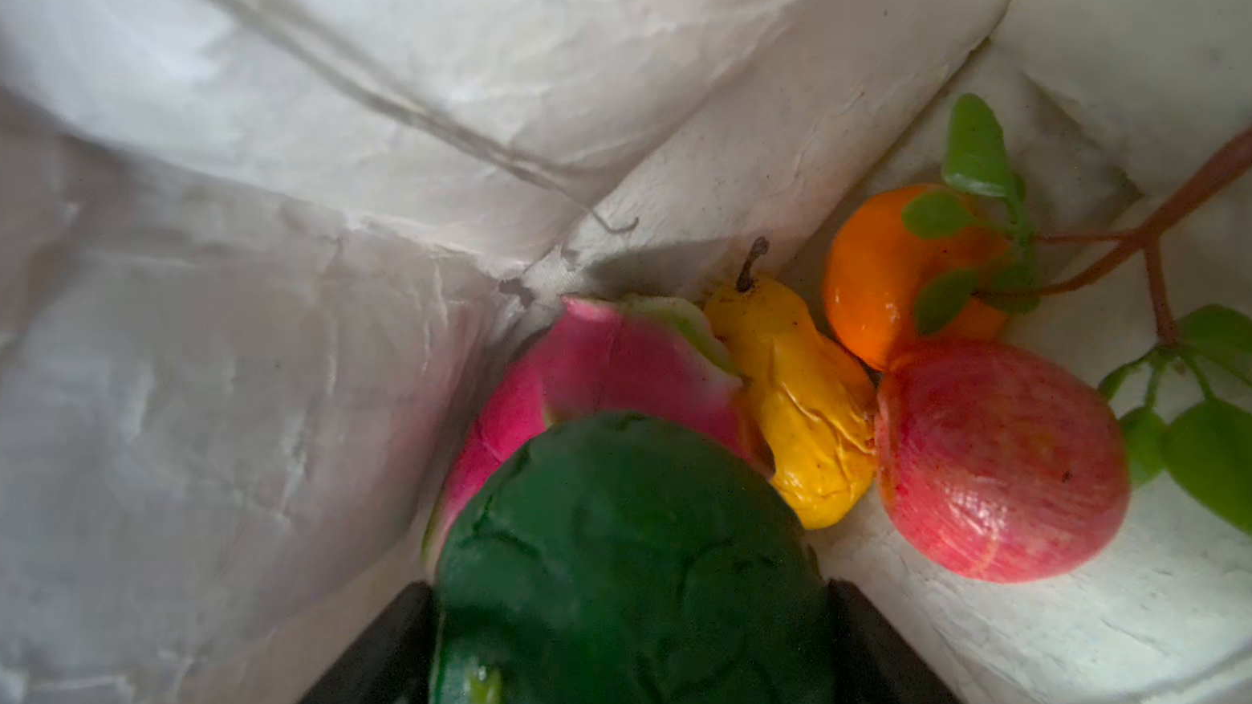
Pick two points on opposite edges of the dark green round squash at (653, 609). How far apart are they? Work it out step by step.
Actual size ≈ 5.9 cm
Edges: (441, 609), (827, 609)
Size in the image = 827 − 441 = 386 px
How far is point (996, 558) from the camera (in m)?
0.134
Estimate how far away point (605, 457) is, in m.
0.084
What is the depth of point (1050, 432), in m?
0.131
